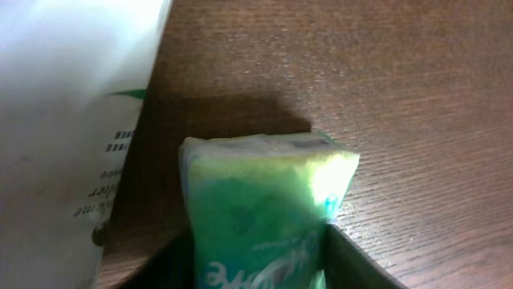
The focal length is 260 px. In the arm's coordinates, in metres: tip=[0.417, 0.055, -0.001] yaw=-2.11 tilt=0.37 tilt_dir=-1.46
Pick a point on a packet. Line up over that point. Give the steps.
Packet: at (264, 185)
Spot straight below the gripper: (253, 239)
Offset right in the picture ≈ -0.003 m
Offset up in the picture ≈ 0.028 m
Picture right, in the arm's axes = (cos(yaw), sin(yaw)) = (cos(-2.11), sin(-2.11)) = (-0.513, -0.858)
Picture up, in the arm's axes = (-sin(yaw), cos(yaw)) = (0.858, -0.513)
Move = offset right × picture right + offset up × picture up = -0.003 × (-0.513, -0.858) + 0.028 × (0.858, -0.513) = (0.026, -0.012) m
Goal = tip + move = (0.417, 0.055) + (0.026, -0.012) = (0.443, 0.043) m
Length of the move = √(0.026² + (-0.012)²) = 0.029 m
Lined up already (within 0.02 m)? 0.029 ≥ 0.02, so no
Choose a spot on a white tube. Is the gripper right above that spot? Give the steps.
White tube: at (72, 104)
Spot straight below the gripper: (253, 239)
Offset right in the picture ≈ -0.053 m
Offset up in the picture ≈ 0.049 m
Picture right, in the arm's axes = (cos(yaw), sin(yaw)) = (cos(-2.11), sin(-2.11)) = (-0.513, -0.858)
Picture up, in the arm's axes = (-sin(yaw), cos(yaw)) = (0.858, -0.513)
Move = offset right × picture right + offset up × picture up = -0.053 × (-0.513, -0.858) + 0.049 × (0.858, -0.513) = (0.069, 0.020) m
Goal = tip + move = (0.417, 0.055) + (0.069, 0.020) = (0.486, 0.075) m
Length of the move = √(0.069² + 0.020²) = 0.072 m
Lined up (within 0.02 m)? 0.072 ≥ 0.02, so no
